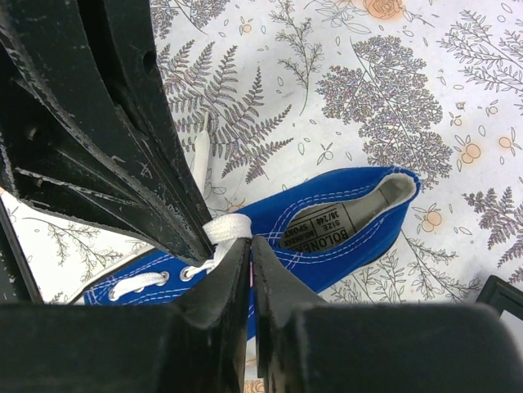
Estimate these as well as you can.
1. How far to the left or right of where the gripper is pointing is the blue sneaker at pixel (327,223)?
5.0 cm right
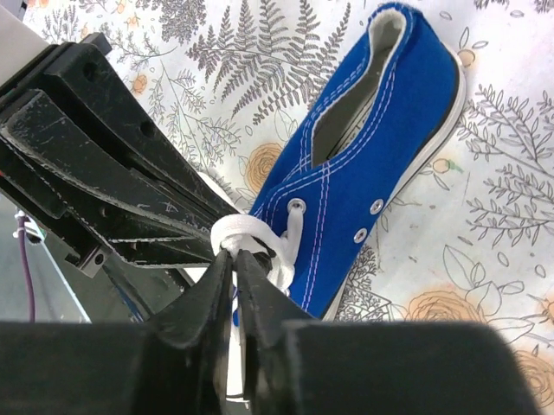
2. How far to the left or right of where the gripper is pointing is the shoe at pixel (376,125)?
6.5 cm right
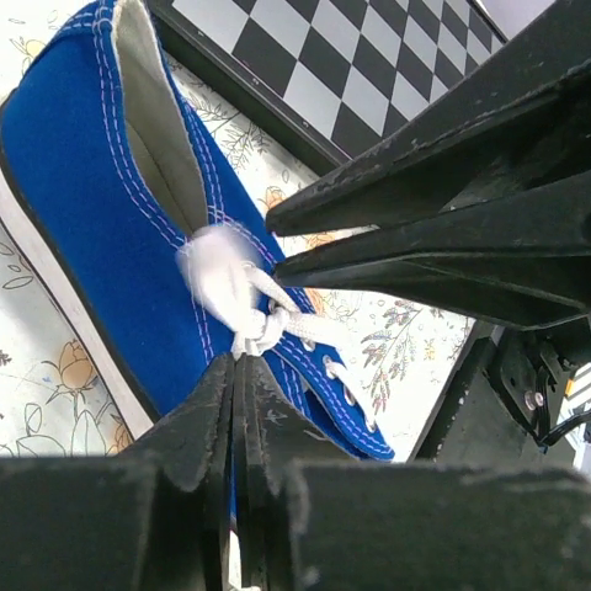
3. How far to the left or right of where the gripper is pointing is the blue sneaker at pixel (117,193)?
3.9 cm left
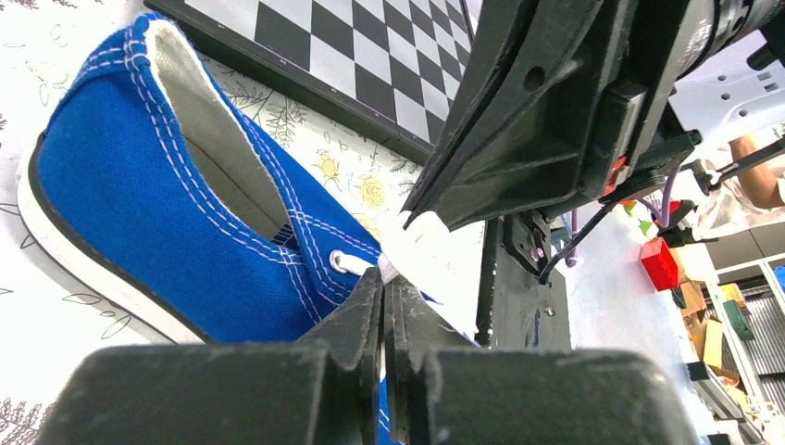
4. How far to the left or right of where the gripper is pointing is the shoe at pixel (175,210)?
6.2 cm left
